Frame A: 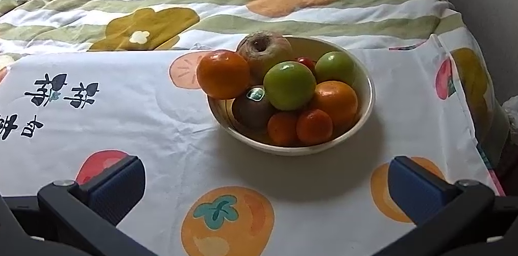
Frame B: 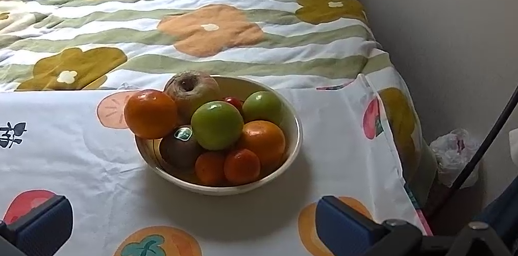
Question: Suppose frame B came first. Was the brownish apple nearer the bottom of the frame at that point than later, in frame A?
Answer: yes

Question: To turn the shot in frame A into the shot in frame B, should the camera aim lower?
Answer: no

